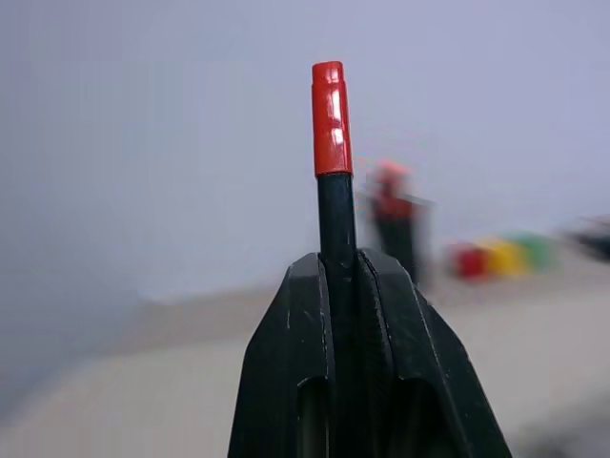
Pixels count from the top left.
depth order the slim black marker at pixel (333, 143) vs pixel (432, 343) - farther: the slim black marker at pixel (333, 143)
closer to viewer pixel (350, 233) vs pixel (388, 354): pixel (388, 354)
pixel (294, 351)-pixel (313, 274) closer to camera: pixel (294, 351)
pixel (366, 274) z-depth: 0.081 metres
